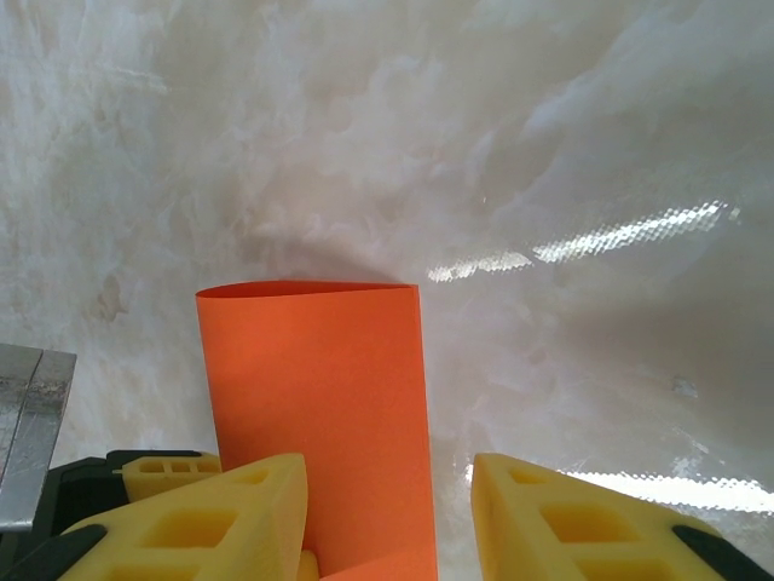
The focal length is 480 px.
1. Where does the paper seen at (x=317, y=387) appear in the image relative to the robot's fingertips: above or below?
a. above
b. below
a
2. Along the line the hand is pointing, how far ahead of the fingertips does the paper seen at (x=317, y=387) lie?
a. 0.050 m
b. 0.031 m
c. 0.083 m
a
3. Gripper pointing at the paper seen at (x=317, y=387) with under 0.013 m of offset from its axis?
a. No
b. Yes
a
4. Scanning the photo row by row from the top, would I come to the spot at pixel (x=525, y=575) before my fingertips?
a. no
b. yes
a
